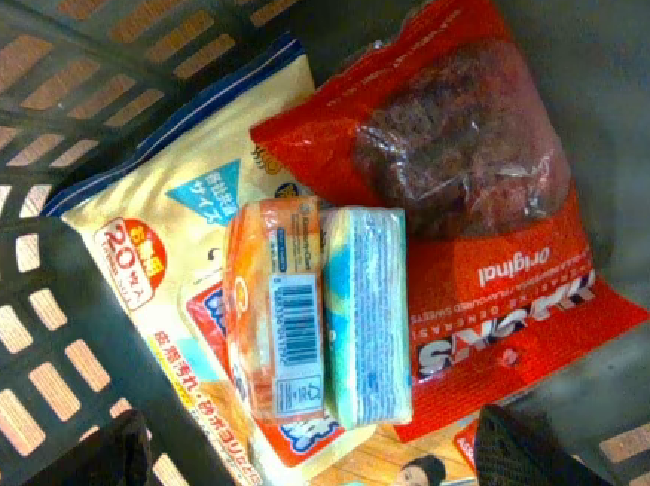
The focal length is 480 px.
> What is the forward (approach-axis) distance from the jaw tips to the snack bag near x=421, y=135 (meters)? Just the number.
0.115
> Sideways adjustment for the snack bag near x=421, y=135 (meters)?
0.040 to the right
